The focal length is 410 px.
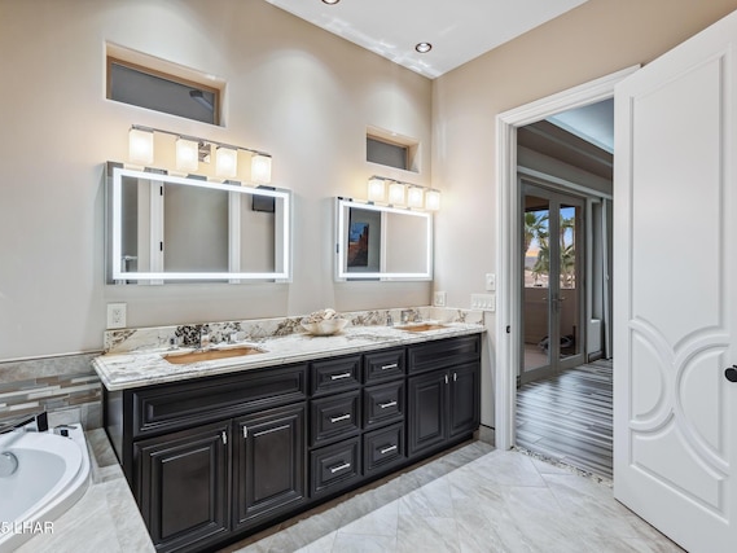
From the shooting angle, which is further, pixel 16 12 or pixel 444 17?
pixel 444 17

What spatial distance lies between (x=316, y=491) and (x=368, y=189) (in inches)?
82.0

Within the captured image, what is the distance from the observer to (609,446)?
3.02 metres

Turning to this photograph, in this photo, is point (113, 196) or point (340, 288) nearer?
point (113, 196)

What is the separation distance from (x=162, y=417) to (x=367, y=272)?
177 centimetres

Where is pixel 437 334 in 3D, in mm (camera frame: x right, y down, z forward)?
(470, 398, 2789)

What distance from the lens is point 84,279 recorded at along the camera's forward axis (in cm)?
204

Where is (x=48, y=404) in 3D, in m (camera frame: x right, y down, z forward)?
(-1.48, 0.59, 1.92)

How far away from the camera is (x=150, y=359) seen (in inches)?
78.3

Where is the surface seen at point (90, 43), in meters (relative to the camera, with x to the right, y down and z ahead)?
(-1.38, -1.15, 2.05)

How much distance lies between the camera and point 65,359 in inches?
77.7

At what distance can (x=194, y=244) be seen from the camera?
236 centimetres

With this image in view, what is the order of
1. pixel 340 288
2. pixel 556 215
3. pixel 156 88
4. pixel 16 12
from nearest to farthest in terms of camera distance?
1. pixel 16 12
2. pixel 156 88
3. pixel 340 288
4. pixel 556 215

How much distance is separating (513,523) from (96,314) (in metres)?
2.38

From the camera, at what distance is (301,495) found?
2126mm

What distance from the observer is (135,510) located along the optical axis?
134 cm

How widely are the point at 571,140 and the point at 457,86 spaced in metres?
1.75

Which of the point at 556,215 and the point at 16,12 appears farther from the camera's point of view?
the point at 556,215

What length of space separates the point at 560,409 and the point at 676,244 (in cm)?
240

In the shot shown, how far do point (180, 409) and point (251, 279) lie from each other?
0.95 m

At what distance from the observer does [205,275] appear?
2.37m

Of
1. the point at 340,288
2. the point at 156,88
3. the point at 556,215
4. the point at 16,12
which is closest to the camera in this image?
the point at 16,12

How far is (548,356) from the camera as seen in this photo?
16.8ft
